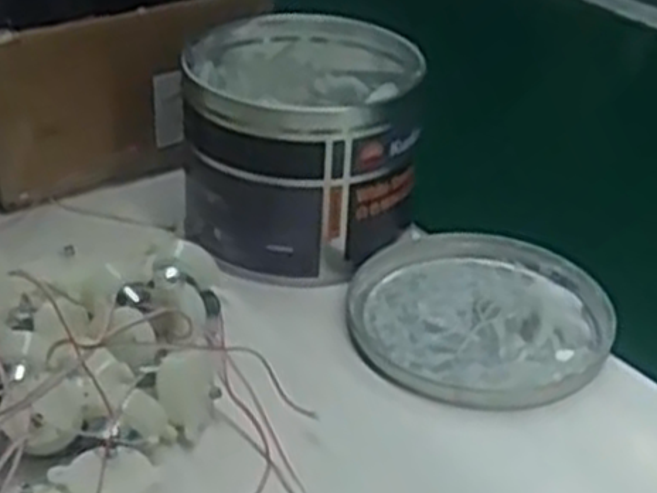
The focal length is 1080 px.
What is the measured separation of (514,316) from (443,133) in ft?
2.329

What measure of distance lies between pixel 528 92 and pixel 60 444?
0.915 m

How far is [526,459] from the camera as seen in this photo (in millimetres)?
455

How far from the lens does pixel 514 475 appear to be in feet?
1.461

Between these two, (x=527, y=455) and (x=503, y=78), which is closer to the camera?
(x=527, y=455)

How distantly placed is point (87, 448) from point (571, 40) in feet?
3.048

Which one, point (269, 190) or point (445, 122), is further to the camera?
point (445, 122)

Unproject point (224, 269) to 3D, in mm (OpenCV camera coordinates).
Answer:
(-55, 12, 564)

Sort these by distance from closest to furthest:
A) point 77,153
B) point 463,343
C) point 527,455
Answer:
point 527,455
point 463,343
point 77,153

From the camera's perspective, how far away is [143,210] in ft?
2.154

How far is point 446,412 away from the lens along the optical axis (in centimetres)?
48.0

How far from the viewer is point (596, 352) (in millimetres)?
520

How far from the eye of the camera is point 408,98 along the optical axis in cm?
54.3

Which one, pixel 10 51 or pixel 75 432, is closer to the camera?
pixel 75 432

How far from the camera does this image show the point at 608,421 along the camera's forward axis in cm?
47.8

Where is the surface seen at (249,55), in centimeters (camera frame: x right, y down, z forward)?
(-4.6, -11.2, 63.3)

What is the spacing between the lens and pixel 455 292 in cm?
56.9

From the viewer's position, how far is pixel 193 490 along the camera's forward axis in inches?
17.17

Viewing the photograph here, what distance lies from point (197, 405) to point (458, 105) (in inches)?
32.15

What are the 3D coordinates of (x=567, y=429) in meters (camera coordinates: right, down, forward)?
(0.105, 0.081, 0.475)

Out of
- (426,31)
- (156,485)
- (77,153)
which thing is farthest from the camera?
(426,31)

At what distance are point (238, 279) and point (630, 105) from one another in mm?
793

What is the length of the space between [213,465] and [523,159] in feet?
2.997
